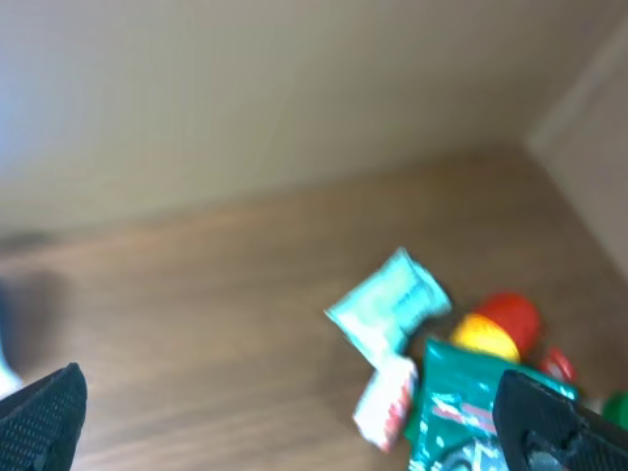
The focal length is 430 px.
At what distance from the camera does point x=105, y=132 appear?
381 mm
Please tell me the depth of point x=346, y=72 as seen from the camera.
422 mm
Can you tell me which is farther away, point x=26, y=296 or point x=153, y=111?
point x=26, y=296
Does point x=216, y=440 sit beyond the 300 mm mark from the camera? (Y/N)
Y
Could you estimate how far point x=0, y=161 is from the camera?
367 mm
